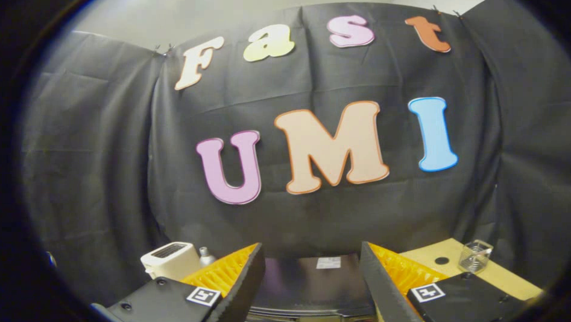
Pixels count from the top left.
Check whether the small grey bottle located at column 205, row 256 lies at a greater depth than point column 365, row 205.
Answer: No
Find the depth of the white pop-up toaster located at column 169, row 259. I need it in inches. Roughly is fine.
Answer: 18
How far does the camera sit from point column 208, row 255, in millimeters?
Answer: 529
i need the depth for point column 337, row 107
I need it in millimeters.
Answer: 635
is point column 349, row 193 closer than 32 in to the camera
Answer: Yes
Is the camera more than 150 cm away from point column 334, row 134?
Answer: No
